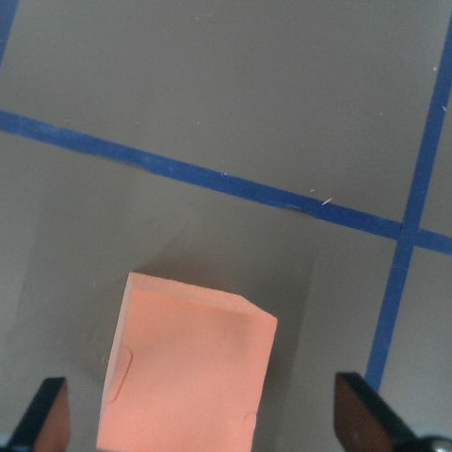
- Does the hand have to go higher or lower in its camera image to point at the orange block at 192,347? Reply in plain English.
- As shown by the wrist cam, the gripper reaches the orange block at 192,347 in aim by moving up.
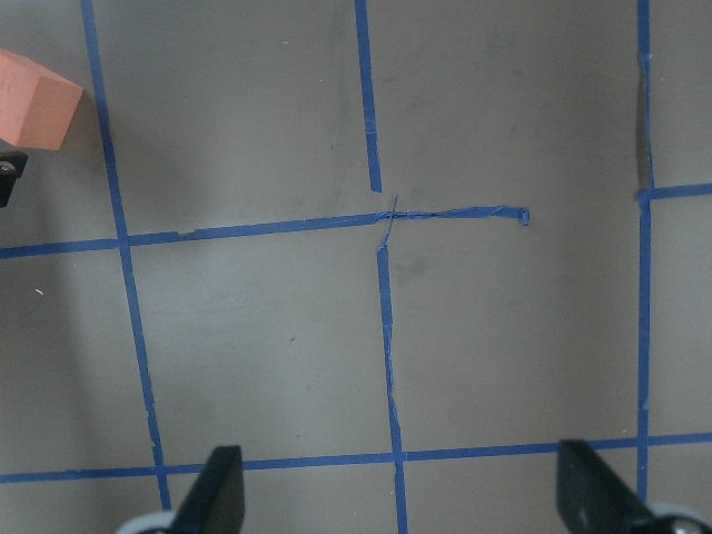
- Does the hand have to go higher or lower in its camera image to point at the orange block at 38,100? Reply in plain English.
- As shown by the wrist cam, the gripper reaches the orange block at 38,100 in aim by moving up.
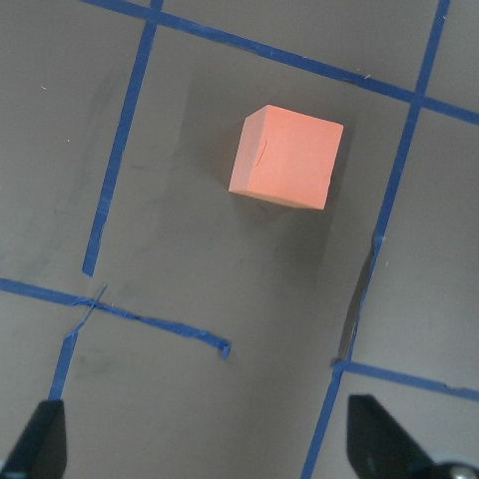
- Does the hand have to go higher or lower in its camera image to point at the orange block at 287,150? Reply in plain English.
- As shown by the wrist cam, the gripper reaches the orange block at 287,150 in aim by moving up.
